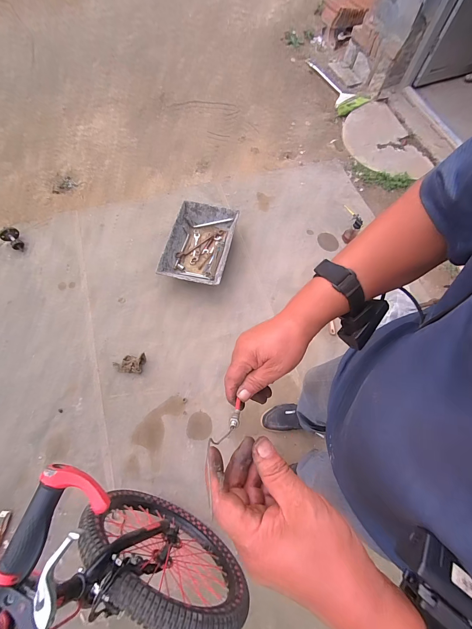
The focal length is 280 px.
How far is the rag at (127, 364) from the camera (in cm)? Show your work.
Opposite edges: (113, 365), (146, 360)
Physical size ≈ 14.9 cm
Size in pixels = √((146 - 113)² + (365 - 360)²) = 33 px
Depth = focal length × physical size / size in pixels = 280 × 14.9 / 33 = 126.4 cm
